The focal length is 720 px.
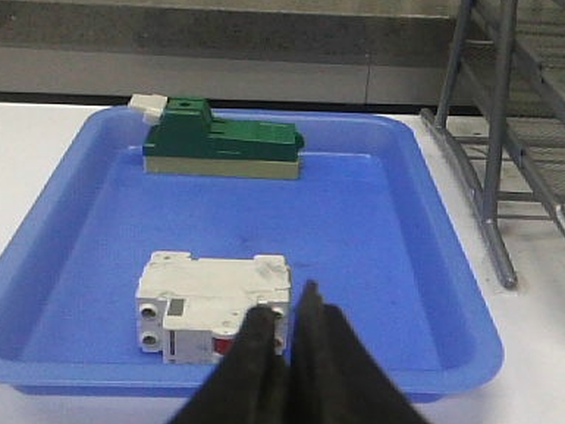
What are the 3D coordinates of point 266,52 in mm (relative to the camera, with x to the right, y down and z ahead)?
(-15, -147, 659)

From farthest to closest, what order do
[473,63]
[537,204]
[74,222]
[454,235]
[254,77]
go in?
[254,77]
[473,63]
[537,204]
[74,222]
[454,235]

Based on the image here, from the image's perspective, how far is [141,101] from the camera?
1.799 feet

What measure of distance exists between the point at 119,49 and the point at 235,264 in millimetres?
347

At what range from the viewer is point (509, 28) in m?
0.443

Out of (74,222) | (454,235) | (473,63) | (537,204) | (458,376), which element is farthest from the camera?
(473,63)

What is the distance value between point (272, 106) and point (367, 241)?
25.1 cm

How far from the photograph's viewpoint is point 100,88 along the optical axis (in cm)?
67.8

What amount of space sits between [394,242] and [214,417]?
40.1 centimetres

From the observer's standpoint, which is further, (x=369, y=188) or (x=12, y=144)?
(x=12, y=144)

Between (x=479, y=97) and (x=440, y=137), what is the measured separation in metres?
0.074

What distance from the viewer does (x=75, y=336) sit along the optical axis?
0.384 metres

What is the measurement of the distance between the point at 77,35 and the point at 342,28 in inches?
9.42

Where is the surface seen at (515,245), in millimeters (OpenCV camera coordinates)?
(158, 23, 486)

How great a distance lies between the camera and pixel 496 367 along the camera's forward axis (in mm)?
333

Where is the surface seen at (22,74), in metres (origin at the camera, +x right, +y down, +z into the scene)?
(-0.239, -0.127, 0.669)

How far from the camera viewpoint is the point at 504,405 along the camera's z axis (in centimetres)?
35.5

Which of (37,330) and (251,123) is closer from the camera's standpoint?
(37,330)

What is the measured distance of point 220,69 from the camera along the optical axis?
0.668 meters

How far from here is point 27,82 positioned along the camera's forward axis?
0.674 metres

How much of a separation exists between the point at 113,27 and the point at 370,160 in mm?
262

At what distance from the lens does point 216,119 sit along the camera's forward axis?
567mm
